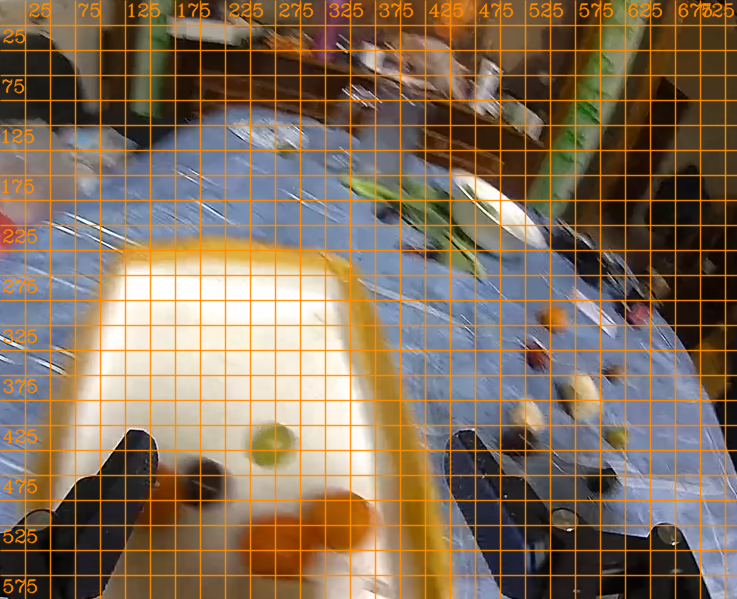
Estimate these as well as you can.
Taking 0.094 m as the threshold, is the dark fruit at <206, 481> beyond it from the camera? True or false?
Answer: True
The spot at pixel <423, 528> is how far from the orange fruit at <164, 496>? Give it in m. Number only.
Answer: 0.127
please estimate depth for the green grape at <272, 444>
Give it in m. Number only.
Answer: 0.212
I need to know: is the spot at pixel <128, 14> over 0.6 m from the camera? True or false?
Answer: True
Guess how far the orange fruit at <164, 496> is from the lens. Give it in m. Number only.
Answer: 0.159
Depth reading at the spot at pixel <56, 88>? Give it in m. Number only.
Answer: 0.815
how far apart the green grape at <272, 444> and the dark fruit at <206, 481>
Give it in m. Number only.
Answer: 0.045
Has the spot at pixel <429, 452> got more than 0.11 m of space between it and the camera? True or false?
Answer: True
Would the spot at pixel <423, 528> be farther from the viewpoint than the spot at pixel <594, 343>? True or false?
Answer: False
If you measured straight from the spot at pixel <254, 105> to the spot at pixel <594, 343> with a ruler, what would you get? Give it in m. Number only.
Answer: 1.115
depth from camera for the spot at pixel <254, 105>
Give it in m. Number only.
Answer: 1.123
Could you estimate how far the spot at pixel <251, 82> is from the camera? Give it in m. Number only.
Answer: 1.083
